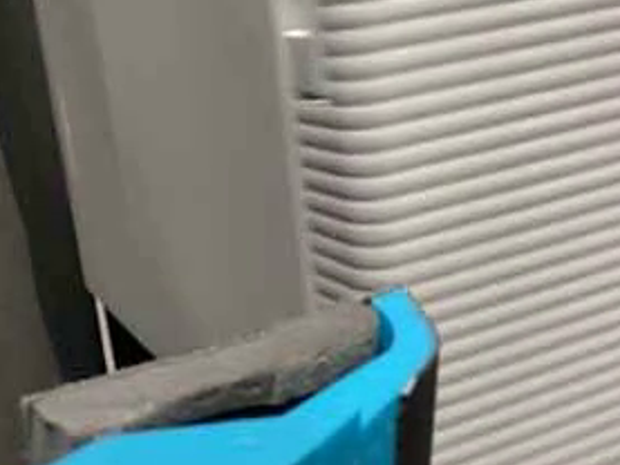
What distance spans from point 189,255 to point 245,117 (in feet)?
0.342

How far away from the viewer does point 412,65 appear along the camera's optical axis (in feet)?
0.937

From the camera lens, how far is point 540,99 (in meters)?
0.307

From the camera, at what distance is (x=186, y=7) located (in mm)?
365

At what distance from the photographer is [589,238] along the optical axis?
328 millimetres

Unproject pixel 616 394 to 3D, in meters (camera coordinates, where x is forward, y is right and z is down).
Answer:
(0.347, 0.103, 0.054)

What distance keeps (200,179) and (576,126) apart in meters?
0.149

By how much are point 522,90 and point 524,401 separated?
0.101m

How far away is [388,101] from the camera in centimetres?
28.7

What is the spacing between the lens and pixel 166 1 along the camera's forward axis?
15.01 inches

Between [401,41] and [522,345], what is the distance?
10.7 cm

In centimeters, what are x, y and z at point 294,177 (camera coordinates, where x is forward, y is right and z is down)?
(31.8, -0.5, -1.7)

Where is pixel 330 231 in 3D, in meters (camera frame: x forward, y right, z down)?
(0.311, 0.006, 0.000)

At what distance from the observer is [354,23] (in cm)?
27.9

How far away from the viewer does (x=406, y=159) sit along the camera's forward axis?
0.293m

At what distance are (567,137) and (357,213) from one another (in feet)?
0.235

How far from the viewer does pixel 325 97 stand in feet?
0.969
